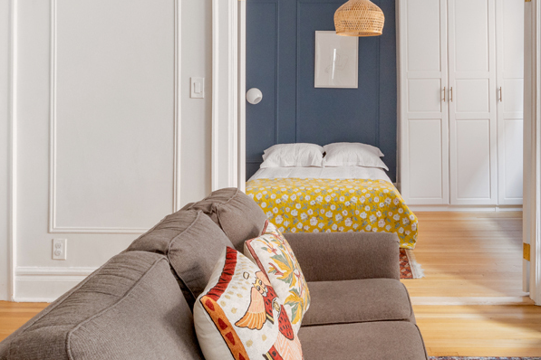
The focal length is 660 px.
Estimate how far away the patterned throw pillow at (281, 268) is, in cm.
210.2
